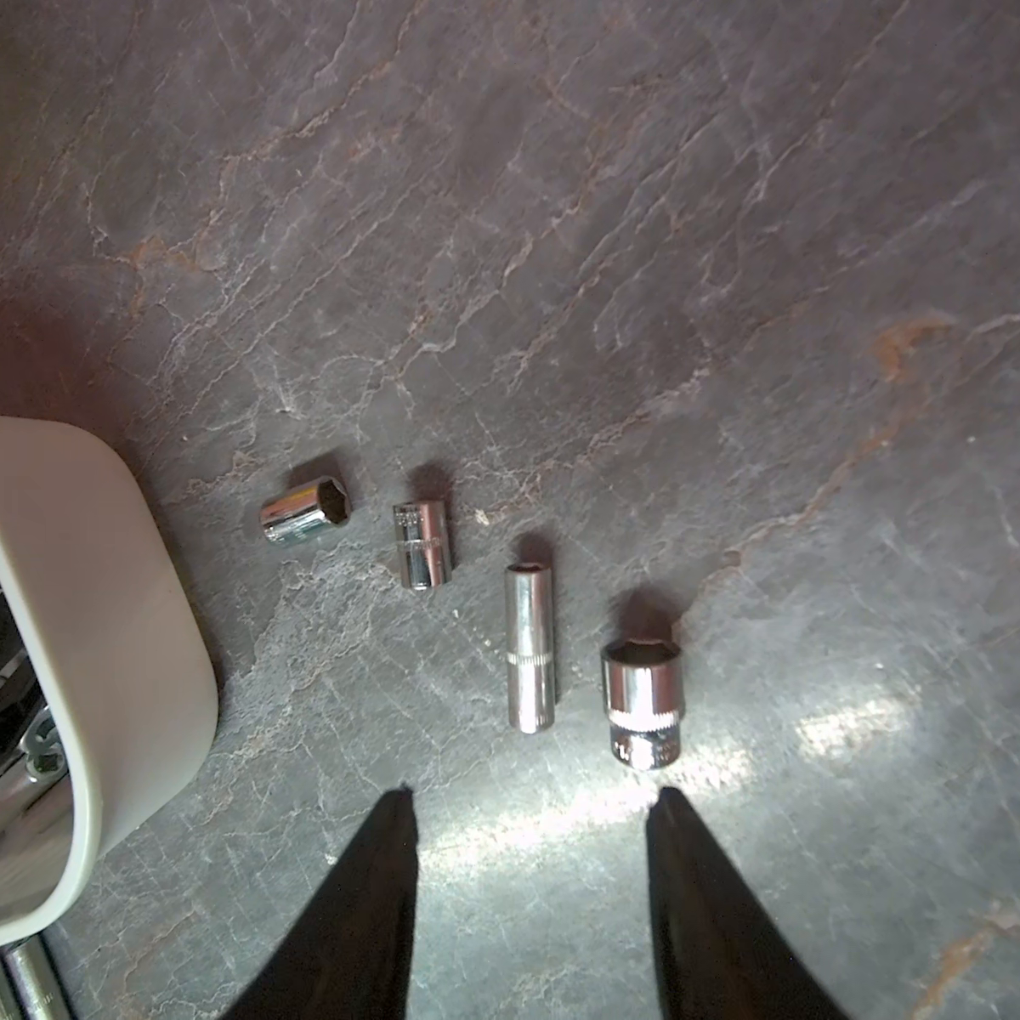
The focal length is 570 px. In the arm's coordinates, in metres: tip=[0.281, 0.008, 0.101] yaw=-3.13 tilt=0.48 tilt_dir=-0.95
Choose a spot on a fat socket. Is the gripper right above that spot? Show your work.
Fat socket: at (641, 702)
Going straight down, the gripper lands at: (601, 667)
Gap right in the picture ≈ 0.012 m
Gap up in the picture ≈ -0.006 m
Picture right, in the arm's axes = (cos(yaw), sin(yaw)) = (cos(-3.13), sin(-3.13)) = (-1.000, -0.012)
Picture up, in the arm's axes = (-sin(yaw), cos(yaw)) = (0.012, -1.000)
Move = gap right × picture right + gap up × picture up = 0.012 × (-1.000, -0.012) + (-0.006) × (0.012, -1.000) = (-0.012, 0.006) m
Goal = tip + move = (0.281, 0.008) + (-0.012, 0.006) = (0.269, 0.014) m
Length of the move = √((-0.012)² + 0.006²) = 0.013 m
Lined up (within 0.02 m)? 0.013 < 0.02, so yes
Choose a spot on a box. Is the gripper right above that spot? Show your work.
Box: at (116, 566)
Going straight down, the gripper lands at: (601, 667)
Gap right in the picture ≈ -0.163 m
Gap up in the picture ≈ 0.022 m
Picture right, in the arm's axes = (cos(yaw), sin(yaw)) = (cos(-3.13), sin(-3.13)) = (-1.000, -0.012)
Picture up, in the arm's axes = (-sin(yaw), cos(yaw)) = (0.012, -1.000)
Move = gap right × picture right + gap up × picture up = -0.163 × (-1.000, -0.012) + 0.022 × (0.012, -1.000) = (0.163, -0.020) m
Goal = tip + move = (0.281, 0.008) + (0.163, -0.020) = (0.444, -0.012) m
Length of the move = √(0.163² + (-0.020)²) = 0.164 m
Lined up (within 0.02 m)? 0.164 ≥ 0.02, so no
